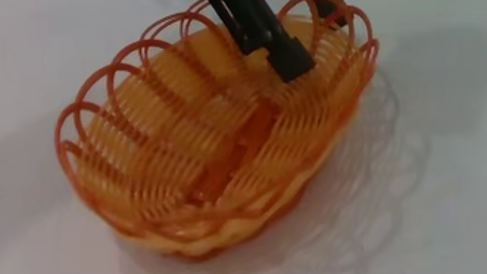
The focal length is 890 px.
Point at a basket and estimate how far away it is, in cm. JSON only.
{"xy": [190, 171], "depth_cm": 39.5}
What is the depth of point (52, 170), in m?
0.431
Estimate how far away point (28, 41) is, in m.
0.542
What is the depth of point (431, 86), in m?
0.462
